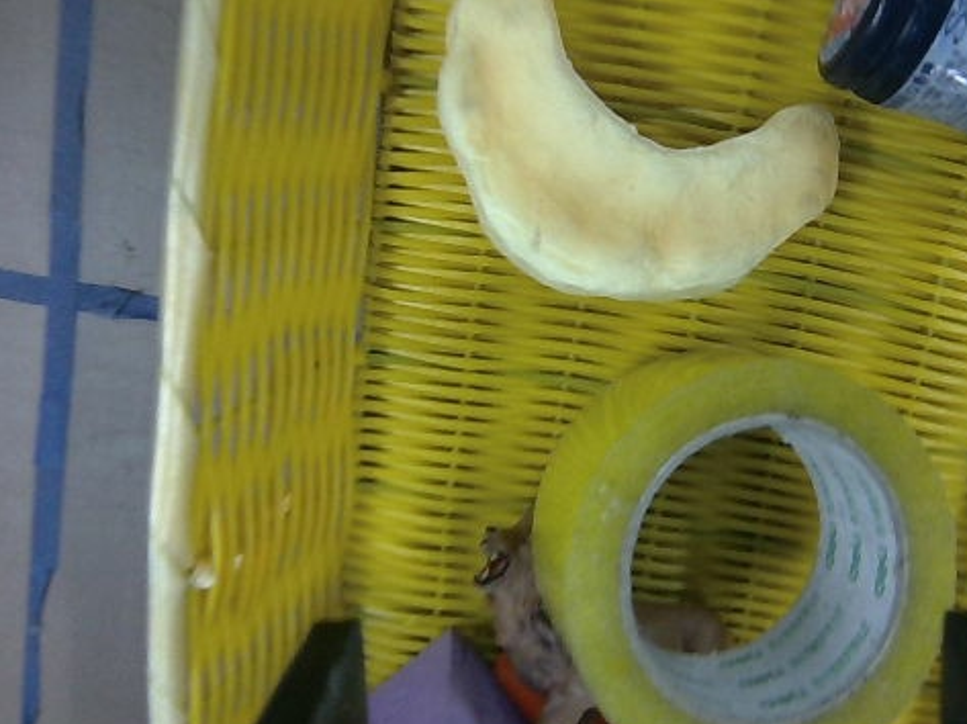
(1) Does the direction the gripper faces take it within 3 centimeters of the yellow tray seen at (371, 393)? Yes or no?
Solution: no
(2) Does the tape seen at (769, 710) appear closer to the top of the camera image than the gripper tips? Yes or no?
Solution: no
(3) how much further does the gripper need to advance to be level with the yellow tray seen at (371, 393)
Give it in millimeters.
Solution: ~143 millimeters
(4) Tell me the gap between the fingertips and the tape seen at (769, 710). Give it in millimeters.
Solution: ~112 millimeters
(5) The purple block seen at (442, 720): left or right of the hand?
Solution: left
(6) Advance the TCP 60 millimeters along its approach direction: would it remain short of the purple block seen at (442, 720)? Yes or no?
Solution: yes
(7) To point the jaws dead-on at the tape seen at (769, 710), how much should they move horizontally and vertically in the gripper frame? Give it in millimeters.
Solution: 38 millimeters to the right and 61 millimeters down
